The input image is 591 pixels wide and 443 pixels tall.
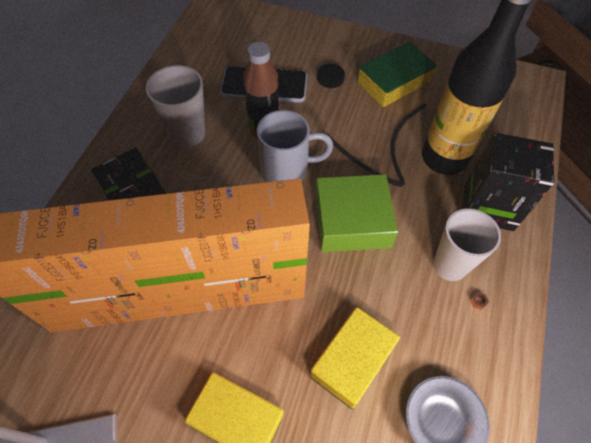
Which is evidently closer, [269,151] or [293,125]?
[269,151]

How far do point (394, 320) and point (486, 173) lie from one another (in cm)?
22.8

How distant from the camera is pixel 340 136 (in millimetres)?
793

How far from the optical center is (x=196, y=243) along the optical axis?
0.48 metres

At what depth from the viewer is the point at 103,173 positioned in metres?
0.66

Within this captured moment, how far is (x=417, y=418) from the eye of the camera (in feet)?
1.87

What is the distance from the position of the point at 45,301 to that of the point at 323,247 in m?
0.35

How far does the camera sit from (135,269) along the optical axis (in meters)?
0.51

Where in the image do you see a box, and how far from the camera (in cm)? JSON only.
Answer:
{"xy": [155, 255], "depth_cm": 48.6}

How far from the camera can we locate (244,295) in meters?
0.61

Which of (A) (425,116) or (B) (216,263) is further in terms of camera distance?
(A) (425,116)

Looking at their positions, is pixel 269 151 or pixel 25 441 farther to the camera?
pixel 269 151

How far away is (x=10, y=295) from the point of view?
1.693 feet

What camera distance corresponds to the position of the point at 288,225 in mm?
478

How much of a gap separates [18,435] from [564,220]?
4.826 ft

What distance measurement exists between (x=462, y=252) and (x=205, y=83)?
52.9cm

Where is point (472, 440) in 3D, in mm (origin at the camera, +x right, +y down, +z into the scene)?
(202, 251, 553)

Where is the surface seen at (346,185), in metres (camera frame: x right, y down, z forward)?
(0.072, -0.051, 0.686)
